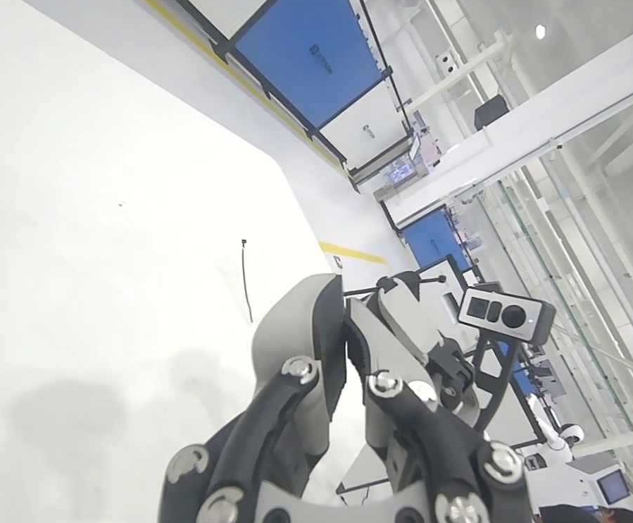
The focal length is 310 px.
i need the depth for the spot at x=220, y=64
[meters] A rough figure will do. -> 1.90 m
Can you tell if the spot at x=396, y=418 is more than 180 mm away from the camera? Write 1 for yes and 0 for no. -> 0
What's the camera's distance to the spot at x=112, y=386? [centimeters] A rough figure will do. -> 23 cm
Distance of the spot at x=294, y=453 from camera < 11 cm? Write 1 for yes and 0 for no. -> 1
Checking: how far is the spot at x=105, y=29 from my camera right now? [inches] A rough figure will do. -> 48 in
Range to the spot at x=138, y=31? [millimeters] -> 1375 mm
